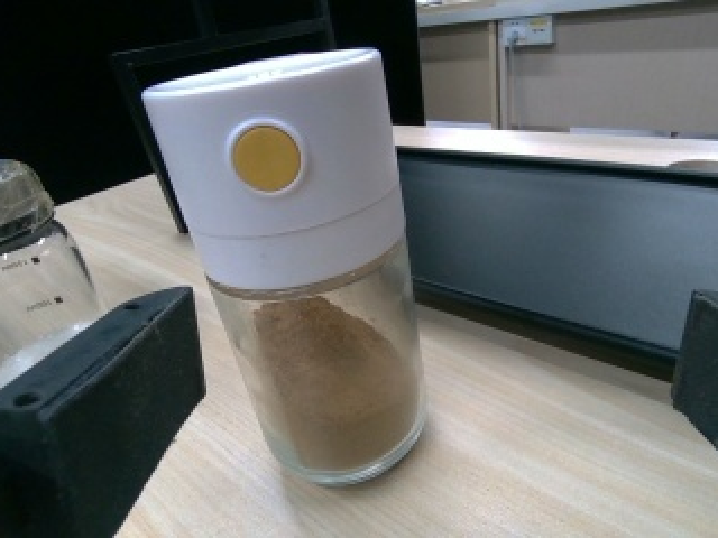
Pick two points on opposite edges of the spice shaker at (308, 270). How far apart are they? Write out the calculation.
True size ≈ 5.1 cm
Edges: (214, 292), (404, 249)
Apparent size = √((404 − 214)² + (292 − 249)²) = 195 px
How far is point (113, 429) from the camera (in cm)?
6.5
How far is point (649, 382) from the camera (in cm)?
18.8
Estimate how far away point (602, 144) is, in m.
0.463
